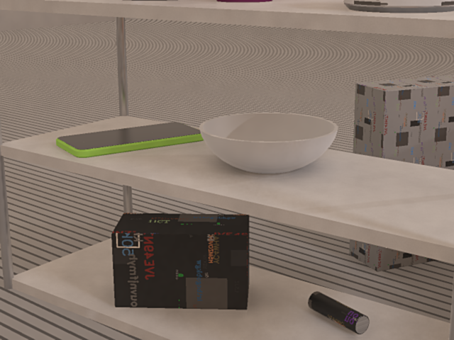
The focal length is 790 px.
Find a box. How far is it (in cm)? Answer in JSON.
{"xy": [181, 261], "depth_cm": 75.8}
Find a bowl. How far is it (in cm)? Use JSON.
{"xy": [268, 131], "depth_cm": 76.7}
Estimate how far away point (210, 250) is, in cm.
75.3
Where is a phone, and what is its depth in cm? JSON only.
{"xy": [128, 139], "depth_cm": 78.8}
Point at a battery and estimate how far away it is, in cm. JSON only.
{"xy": [338, 312], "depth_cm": 72.9}
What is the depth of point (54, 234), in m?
1.008
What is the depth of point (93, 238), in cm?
99.4
